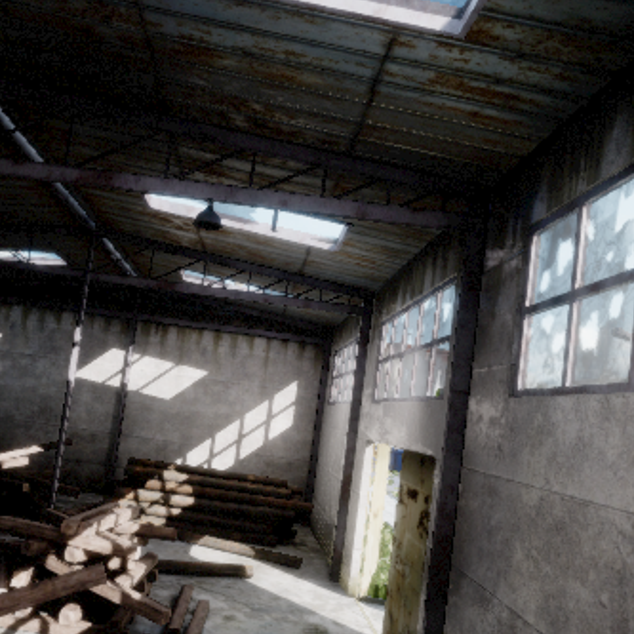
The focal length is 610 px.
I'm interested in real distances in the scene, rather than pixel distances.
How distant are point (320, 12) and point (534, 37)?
1999 millimetres

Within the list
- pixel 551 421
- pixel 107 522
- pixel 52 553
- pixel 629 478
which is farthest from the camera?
pixel 107 522

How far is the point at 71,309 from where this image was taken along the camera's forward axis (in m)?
23.8

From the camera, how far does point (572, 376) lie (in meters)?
6.60

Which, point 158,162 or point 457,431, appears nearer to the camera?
point 457,431

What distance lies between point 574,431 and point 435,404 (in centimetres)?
434

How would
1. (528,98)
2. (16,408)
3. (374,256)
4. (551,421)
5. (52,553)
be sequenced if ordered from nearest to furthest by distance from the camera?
(551,421)
(528,98)
(52,553)
(374,256)
(16,408)

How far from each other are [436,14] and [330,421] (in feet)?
56.4

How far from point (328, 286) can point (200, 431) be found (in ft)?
32.4

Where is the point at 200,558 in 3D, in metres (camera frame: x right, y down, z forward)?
(-3.21, 6.63, 15.96)

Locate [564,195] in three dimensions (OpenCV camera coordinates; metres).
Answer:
(2.59, -1.28, 7.20)

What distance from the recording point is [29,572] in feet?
31.5

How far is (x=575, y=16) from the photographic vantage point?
19.3ft

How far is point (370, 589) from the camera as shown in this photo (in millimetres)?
15453

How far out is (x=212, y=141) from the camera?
912cm

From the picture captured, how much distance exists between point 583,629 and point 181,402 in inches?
790

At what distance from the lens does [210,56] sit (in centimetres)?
739

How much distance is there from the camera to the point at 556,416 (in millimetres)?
6518

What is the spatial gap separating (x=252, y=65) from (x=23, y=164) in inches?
152

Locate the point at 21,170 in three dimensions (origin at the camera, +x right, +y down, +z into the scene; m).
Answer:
(-4.44, -2.20, 8.71)

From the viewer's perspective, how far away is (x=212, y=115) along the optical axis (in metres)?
8.85

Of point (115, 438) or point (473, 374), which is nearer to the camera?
point (473, 374)

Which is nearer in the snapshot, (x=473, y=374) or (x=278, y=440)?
(x=473, y=374)
